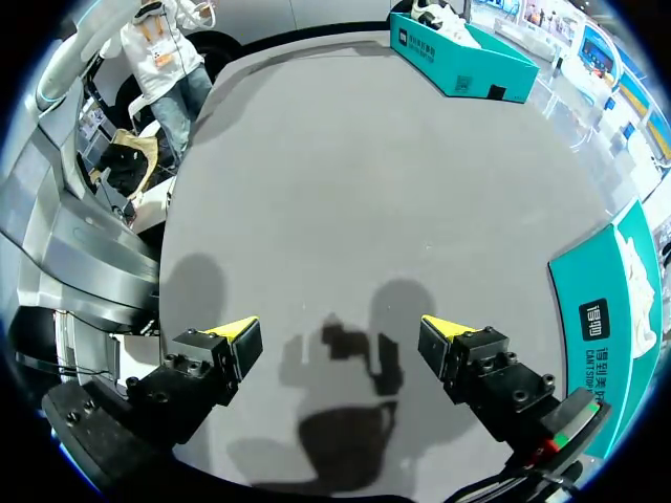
how far away is pixel (219, 267) from the camera in this shot
No need to be exact. Reply in plain English.
Answer: Estimated at 28 centimeters.
Estimate how far from the lens pixel (425, 62) is. No need to be exact. Reply in plain English.
Answer: 38 centimeters, roughly.
What's the depth to pixel (392, 239)? No need to be exact. Reply in plain English.
Answer: Approximately 27 centimeters.
Tell me the distance from the viewpoint to pixel (244, 159). No need to be exact. Reply in plain English.
Answer: About 36 centimeters.
Please report the distance between the lens and pixel (408, 150). No need to be exact. Reply in plain English.
Answer: It's about 32 centimeters away.
How far back from the lens is pixel (186, 276)? No need to be exact. Reply in plain English.
Answer: Depth: 28 centimeters.
